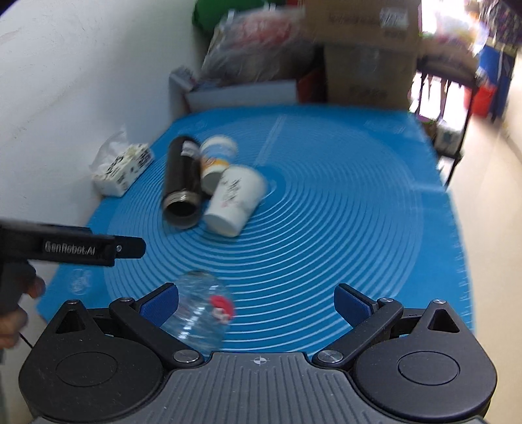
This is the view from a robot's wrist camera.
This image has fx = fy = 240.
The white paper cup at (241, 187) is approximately 5.7 centimeters in width.
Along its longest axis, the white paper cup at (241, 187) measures 9.8 centimeters.
